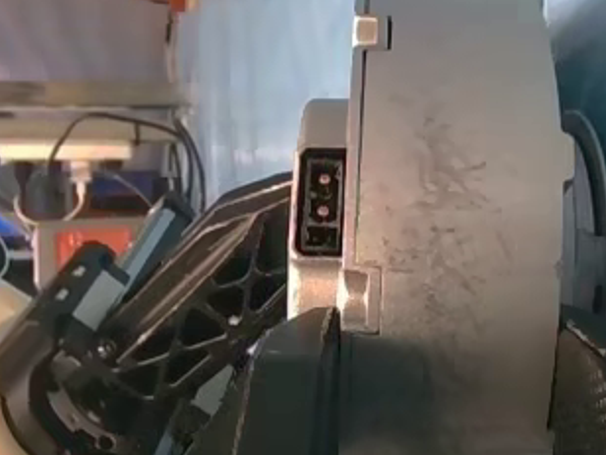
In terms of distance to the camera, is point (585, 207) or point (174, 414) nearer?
point (585, 207)

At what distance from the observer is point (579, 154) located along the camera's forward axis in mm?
107

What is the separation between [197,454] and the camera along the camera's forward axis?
7.3cm

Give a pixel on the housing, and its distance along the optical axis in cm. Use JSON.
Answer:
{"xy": [447, 255], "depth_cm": 9.0}

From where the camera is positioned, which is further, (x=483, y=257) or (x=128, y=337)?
(x=128, y=337)

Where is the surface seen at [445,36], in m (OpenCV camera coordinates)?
(0.019, -0.025, 0.102)

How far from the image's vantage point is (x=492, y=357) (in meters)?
0.09

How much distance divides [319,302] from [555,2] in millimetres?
82

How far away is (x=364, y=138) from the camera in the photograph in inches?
3.76

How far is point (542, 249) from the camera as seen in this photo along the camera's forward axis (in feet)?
0.29

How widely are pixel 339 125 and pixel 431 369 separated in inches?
1.49

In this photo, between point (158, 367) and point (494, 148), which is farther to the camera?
point (158, 367)

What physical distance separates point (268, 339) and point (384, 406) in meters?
0.02

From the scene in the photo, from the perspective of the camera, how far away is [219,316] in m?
0.16

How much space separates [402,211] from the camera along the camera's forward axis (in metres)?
0.09

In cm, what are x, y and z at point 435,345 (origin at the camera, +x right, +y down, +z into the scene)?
(1.6, 1.4, 9.0)

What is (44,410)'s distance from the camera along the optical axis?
183 millimetres
